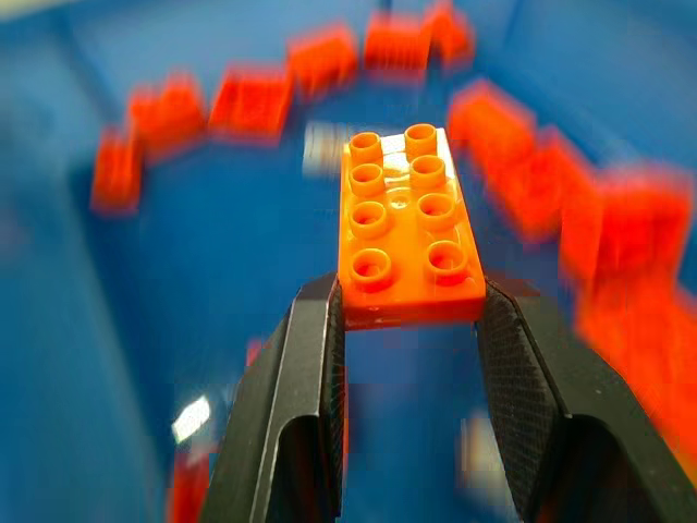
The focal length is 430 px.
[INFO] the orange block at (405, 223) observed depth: 10.0cm.
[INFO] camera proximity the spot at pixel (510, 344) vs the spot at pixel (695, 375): The spot at pixel (510, 344).
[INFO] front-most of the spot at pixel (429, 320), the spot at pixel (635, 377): The spot at pixel (429, 320).
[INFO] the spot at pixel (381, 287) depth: 8.9cm.
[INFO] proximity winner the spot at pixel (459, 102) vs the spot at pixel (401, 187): The spot at pixel (401, 187).
